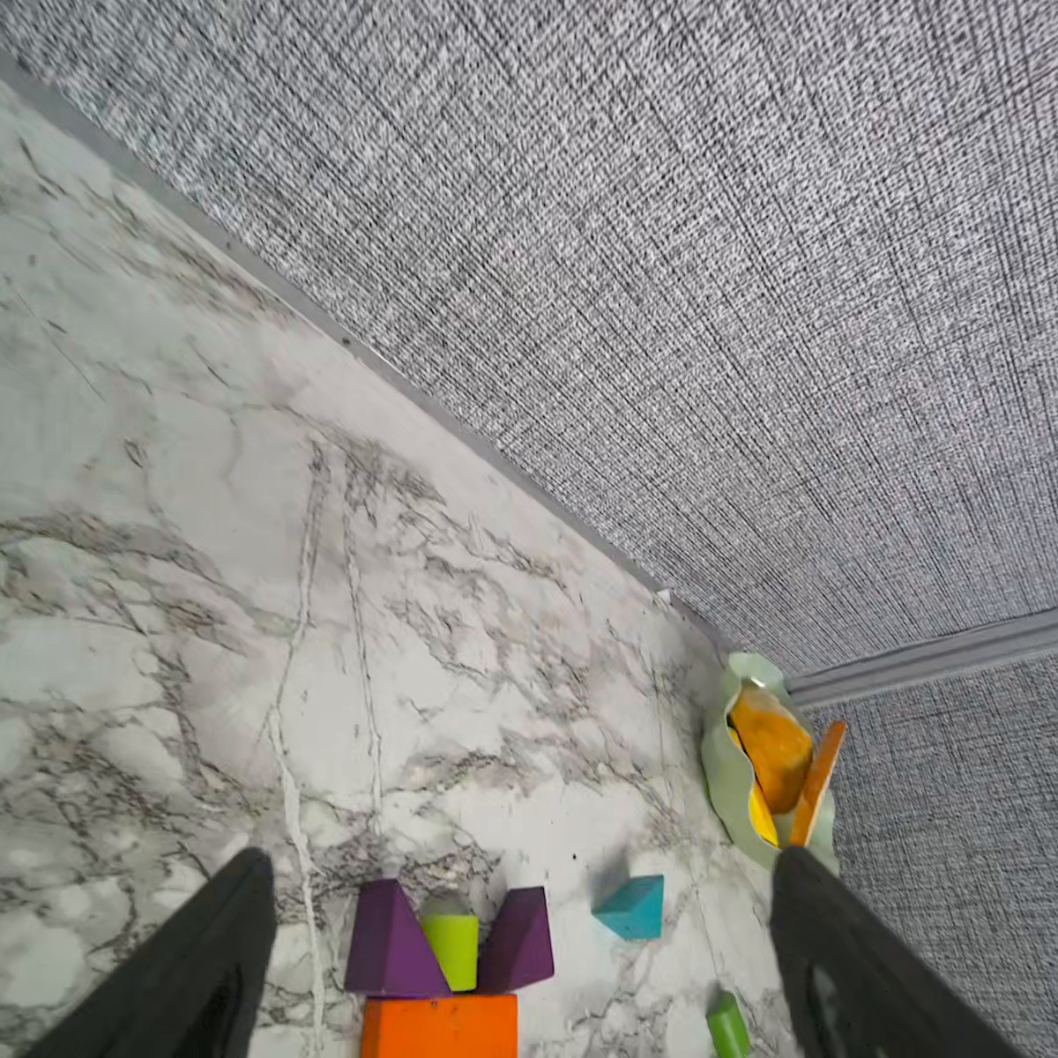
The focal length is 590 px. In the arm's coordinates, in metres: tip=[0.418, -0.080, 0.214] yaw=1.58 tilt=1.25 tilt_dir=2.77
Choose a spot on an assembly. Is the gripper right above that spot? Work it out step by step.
Assembly: pixel (447, 945)
Spot straight below the gripper: (83, 932)
Offset right in the picture ≈ 0.157 m
Offset up in the picture ≈ 0.000 m
Picture right, in the arm's axes = (cos(yaw), sin(yaw)) = (cos(1.58), sin(1.58)) = (-0.009, 1.000)
Picture up, in the arm's axes = (-sin(yaw), cos(yaw)) = (-1.000, -0.009)
Move = offset right * picture right + offset up * picture up = 0.157 * (-0.009, 1.000) + 0.000 * (-1.000, -0.009) = (-0.001, 0.157) m
Goal = tip + move = (0.418, -0.080) + (-0.001, 0.157) = (0.417, 0.077) m
Length of the move = sqrt((-0.001)^2 + 0.157^2) = 0.157 m
Lined up (within 0.02 m)? 0.157 >= 0.02, so no
